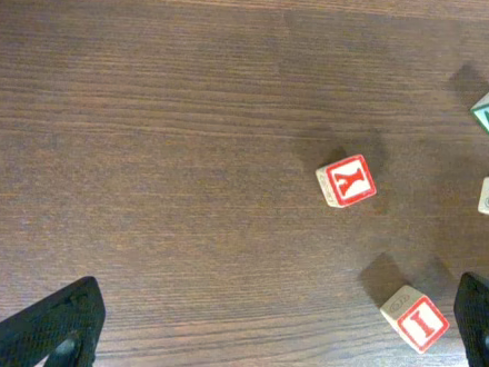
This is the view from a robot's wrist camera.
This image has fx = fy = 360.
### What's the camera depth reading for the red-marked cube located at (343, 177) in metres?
I'd estimate 0.252 metres.

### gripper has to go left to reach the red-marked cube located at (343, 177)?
no

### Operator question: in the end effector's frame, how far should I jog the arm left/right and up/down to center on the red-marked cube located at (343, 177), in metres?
Shift 0.043 metres right and 0.044 metres down.

